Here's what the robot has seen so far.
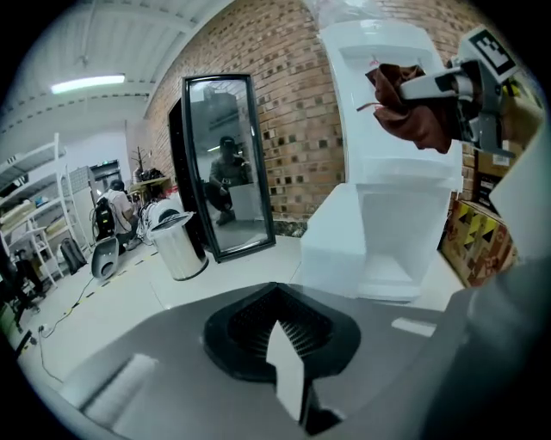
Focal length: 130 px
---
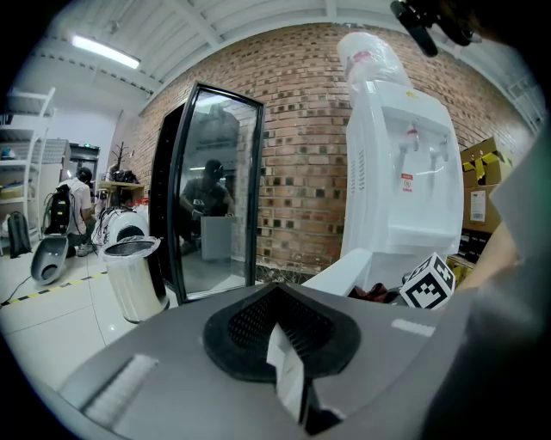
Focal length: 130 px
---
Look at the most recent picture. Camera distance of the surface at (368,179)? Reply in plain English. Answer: The distance from the camera to the surface at (368,179) is 0.274 meters.
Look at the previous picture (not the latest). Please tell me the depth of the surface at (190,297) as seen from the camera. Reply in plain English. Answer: The distance from the camera to the surface at (190,297) is 0.482 meters.
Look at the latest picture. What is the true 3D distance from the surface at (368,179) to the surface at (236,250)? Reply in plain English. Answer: Between the surface at (368,179) and the surface at (236,250), the distance is 0.585 meters.
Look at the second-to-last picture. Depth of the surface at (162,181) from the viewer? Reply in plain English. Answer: In camera coordinates, the surface at (162,181) has a depth of 1.688 meters.
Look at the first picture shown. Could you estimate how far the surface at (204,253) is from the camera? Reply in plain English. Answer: The camera is separated from the surface at (204,253) by 0.731 meters.
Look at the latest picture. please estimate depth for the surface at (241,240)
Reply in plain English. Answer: From the lens, the surface at (241,240) is about 0.611 meters away.
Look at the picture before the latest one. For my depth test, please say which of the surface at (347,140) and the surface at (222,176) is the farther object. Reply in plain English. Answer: Between the surface at (347,140) and the surface at (222,176), the object deeper in the scene is the surface at (222,176).
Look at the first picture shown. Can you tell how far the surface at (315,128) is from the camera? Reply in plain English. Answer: The estimated depth of the surface at (315,128) from the camera is 0.588 meters.
